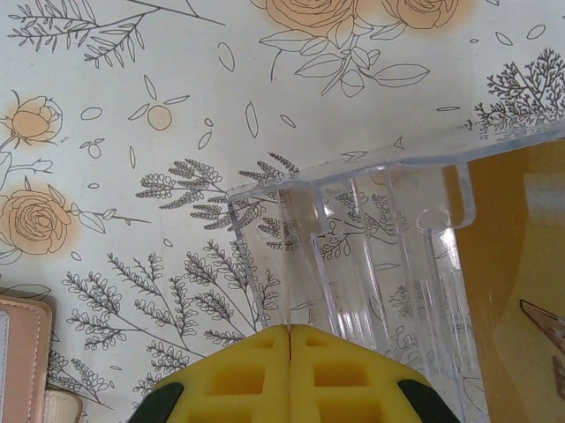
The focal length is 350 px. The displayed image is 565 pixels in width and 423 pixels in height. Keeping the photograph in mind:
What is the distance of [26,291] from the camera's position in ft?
0.46

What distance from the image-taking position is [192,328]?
0.14m

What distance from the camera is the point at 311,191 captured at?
13.5 cm

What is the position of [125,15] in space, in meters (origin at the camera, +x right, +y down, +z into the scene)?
(-0.058, -0.071, 0.124)

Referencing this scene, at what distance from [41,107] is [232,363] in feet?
0.40

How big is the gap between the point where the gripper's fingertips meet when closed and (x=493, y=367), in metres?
0.06

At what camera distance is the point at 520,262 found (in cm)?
7.5

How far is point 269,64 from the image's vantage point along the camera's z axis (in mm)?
128

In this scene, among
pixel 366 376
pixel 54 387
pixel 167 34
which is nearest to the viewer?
pixel 366 376

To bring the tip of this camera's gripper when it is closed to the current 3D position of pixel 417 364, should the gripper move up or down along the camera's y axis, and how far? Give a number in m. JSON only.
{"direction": "down", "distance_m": 0.031}

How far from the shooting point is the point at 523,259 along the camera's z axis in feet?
0.24

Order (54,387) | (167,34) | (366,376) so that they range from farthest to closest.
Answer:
(54,387) > (167,34) > (366,376)

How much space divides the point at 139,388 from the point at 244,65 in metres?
0.14

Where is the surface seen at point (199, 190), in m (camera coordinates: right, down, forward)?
(-0.033, -0.008, 0.135)

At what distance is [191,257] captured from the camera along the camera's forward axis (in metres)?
0.14

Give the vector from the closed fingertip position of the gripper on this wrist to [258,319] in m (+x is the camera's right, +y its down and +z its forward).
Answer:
(-0.012, 0.010, 0.051)

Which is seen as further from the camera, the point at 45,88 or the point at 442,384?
the point at 442,384

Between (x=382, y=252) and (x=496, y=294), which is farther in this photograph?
(x=382, y=252)

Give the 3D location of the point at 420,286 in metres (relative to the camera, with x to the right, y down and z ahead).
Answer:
(0.056, 0.031, 0.142)

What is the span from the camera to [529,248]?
7.2 cm

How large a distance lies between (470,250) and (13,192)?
161 millimetres

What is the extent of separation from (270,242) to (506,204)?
0.279ft

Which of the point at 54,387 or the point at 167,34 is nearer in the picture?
the point at 167,34

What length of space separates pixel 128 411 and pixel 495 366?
145 mm

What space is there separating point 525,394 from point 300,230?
8.5cm

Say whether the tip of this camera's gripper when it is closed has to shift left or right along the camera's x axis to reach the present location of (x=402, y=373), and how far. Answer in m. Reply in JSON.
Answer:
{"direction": "right", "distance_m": 0.021}

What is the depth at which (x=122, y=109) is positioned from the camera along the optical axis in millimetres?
129
